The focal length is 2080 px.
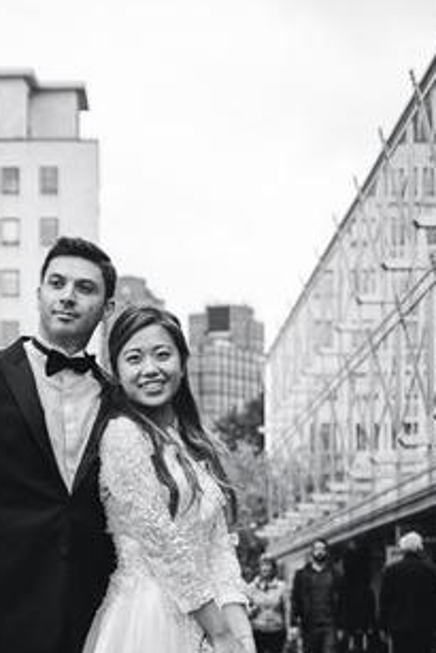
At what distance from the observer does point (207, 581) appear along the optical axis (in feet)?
17.4

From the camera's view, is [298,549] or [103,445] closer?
[103,445]

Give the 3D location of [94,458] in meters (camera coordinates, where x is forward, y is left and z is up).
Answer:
(5.40, 0.32, -0.34)

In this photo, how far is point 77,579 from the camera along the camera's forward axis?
5.34 metres

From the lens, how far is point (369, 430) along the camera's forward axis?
49684 mm

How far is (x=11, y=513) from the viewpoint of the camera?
5354 millimetres

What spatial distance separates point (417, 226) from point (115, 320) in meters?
33.6

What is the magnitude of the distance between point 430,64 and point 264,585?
1869 cm

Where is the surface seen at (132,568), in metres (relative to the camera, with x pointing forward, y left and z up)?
(5.32, 0.22, -0.62)

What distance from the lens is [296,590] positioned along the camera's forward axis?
72.9ft

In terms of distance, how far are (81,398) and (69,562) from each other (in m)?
0.49

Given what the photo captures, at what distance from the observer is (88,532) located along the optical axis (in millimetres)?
5381

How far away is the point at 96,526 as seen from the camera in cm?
541

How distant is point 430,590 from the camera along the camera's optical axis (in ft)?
63.4

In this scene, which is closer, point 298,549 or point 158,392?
point 158,392

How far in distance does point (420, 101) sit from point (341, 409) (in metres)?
15.7

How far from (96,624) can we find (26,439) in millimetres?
515

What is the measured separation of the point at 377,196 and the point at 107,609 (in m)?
43.9

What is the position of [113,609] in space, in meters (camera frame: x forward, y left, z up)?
(5.30, 0.27, -0.72)

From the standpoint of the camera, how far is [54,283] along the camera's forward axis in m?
5.56
